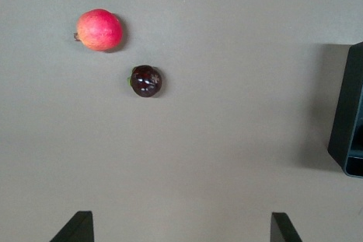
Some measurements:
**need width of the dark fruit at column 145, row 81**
About 5.9 centimetres, judging by the image.

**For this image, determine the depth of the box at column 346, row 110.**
About 55.3 centimetres from the camera.

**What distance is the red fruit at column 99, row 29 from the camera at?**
Depth: 53.5 centimetres.

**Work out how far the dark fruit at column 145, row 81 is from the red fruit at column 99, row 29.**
Looks like 12.2 centimetres.

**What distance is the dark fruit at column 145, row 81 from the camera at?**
55.7 centimetres or so.

